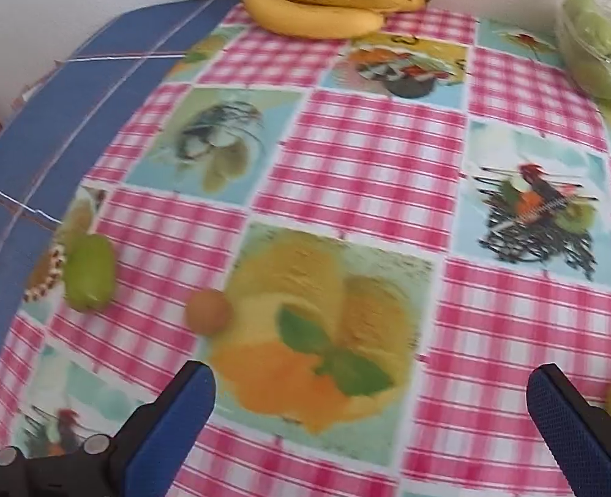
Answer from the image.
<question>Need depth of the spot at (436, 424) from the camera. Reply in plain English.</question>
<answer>Depth: 0.165 meters.</answer>
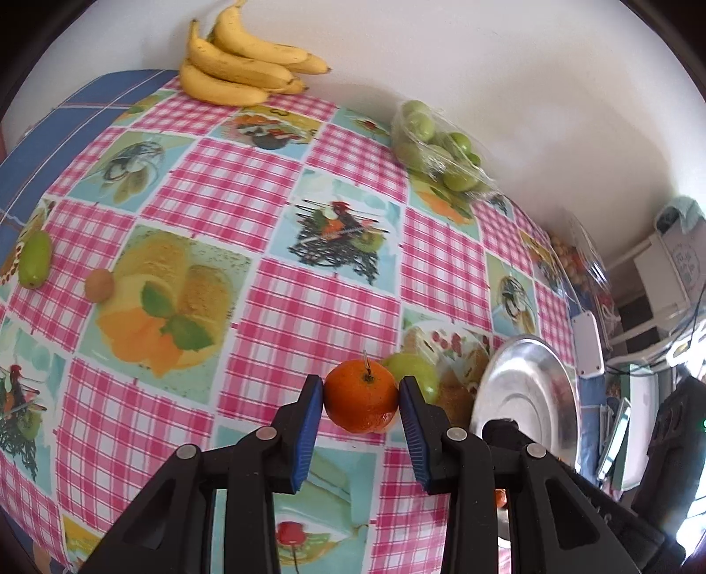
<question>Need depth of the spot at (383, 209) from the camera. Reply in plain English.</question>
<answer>Depth: 0.282 meters.</answer>
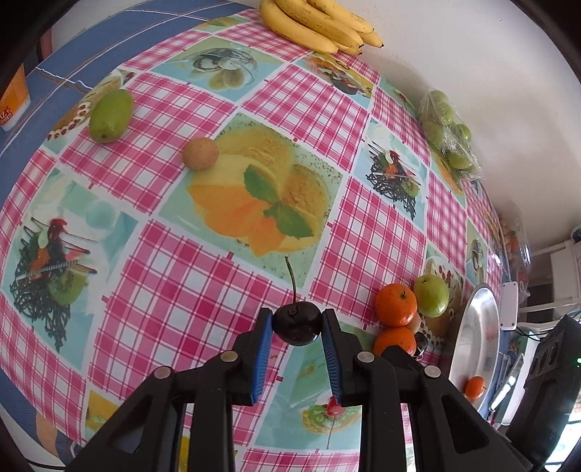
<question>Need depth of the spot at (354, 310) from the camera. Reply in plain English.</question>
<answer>Depth: 0.178 meters.</answer>
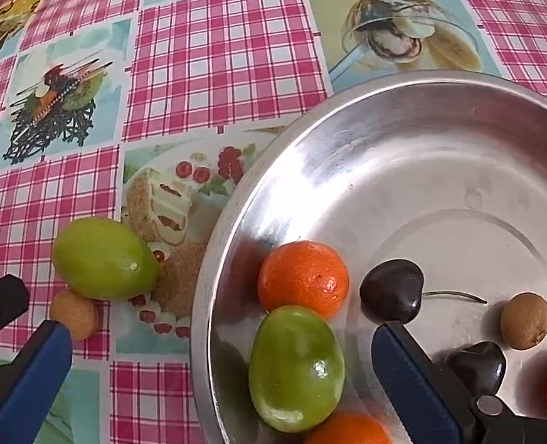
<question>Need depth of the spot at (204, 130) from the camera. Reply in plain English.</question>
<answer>Depth: 0.213 meters.</answer>
